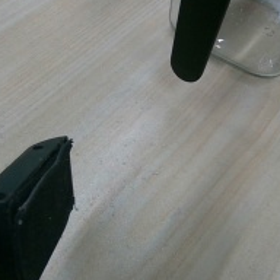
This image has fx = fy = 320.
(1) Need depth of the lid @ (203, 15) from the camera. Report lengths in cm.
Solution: Its depth is about 11.0cm.
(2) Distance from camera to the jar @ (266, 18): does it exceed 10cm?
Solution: Yes
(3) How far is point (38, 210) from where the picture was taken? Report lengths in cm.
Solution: It's about 7.2cm away.
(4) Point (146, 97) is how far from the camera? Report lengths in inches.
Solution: Approximately 6.1in.
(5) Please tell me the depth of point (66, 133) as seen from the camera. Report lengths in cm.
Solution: I'd estimate 14.3cm.
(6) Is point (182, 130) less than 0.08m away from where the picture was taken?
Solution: No
